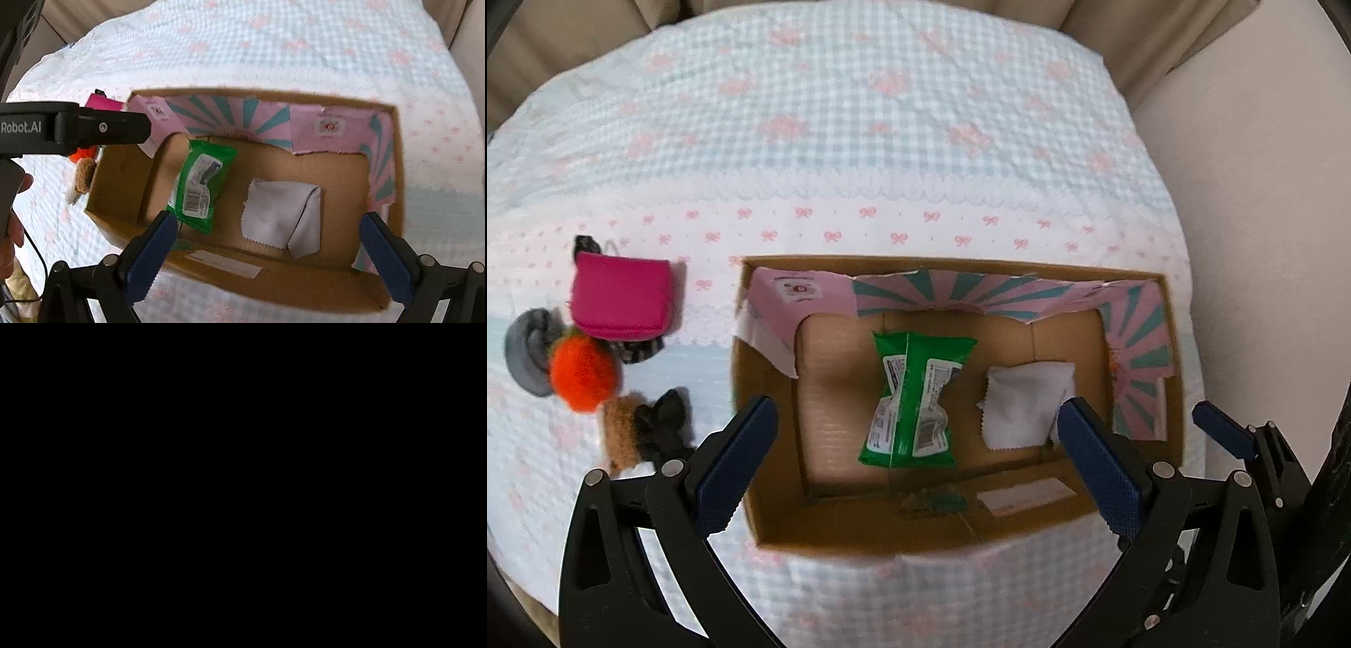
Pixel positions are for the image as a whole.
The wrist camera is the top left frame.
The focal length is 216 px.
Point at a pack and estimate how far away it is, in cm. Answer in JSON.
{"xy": [199, 183], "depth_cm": 23.0}
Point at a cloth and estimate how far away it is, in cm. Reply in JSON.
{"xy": [284, 211], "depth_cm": 22.5}
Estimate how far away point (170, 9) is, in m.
0.477
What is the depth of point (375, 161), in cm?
20.9
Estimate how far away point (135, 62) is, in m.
0.444
